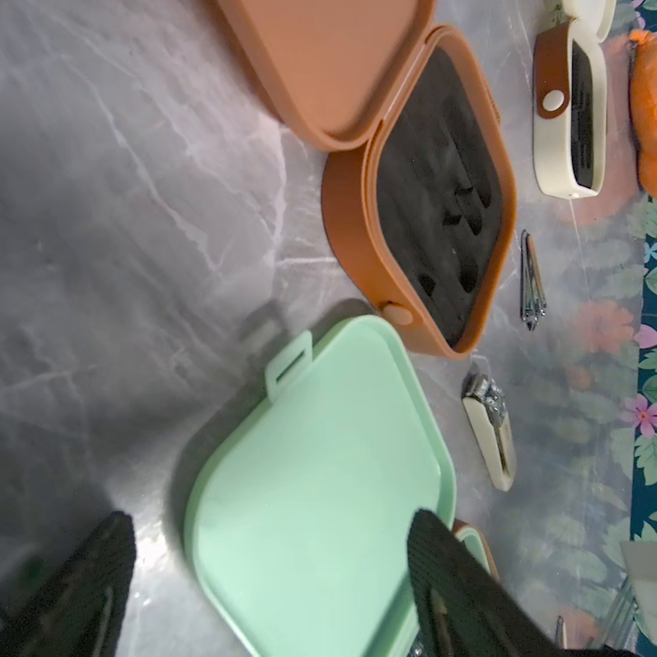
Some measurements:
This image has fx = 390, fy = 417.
- Suppose someone insists the lid near 319,470 is not closer to the camera than the beige clipper near 494,435. Are they wrong or right?
= wrong
- If the lid near 319,470 is struck on the side facing away from the beige clipper near 494,435, which way does it get knocked from the camera's view, right or left?
= right
- Suppose the lens faces north horizontally: is the beige clipper near 494,435 more to the west or east of the image centre?
= east
- When painting this scene from back to front, would the lid near 319,470 be painted before the beige clipper near 494,435?
= no
